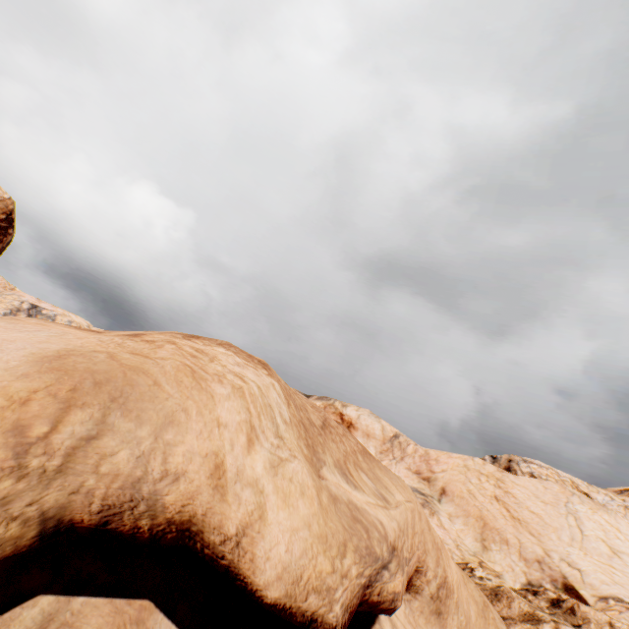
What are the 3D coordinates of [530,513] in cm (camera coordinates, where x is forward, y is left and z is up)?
(2053, -1408, -1299)

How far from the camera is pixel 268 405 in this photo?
478 cm

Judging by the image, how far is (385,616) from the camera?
19.3 ft

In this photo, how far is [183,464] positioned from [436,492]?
26.0 meters

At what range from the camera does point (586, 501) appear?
2159 cm

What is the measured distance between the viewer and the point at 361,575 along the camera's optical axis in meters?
4.17

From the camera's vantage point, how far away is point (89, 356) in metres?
3.40

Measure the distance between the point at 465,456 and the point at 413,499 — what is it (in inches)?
964

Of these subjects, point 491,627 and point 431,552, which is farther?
point 491,627

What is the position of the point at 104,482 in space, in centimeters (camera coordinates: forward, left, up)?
(277, 185, -147)

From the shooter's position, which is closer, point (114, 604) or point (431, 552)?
point (114, 604)

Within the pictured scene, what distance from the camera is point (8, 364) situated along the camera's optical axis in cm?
284

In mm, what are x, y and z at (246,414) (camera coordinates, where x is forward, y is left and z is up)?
(4238, 921, -1344)

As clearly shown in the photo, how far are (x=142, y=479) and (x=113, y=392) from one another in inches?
34.9

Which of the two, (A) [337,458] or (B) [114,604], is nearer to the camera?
(B) [114,604]

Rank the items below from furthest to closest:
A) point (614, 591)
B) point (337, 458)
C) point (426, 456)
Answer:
point (426, 456) → point (614, 591) → point (337, 458)

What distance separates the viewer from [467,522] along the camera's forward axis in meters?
21.0

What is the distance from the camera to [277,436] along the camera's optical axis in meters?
4.56

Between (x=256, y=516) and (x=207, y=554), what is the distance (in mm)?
586

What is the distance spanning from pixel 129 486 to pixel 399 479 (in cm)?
653

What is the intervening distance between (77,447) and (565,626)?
13778 mm

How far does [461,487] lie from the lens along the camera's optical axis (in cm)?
2317

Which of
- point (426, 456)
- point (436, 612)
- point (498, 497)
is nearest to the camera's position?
point (436, 612)
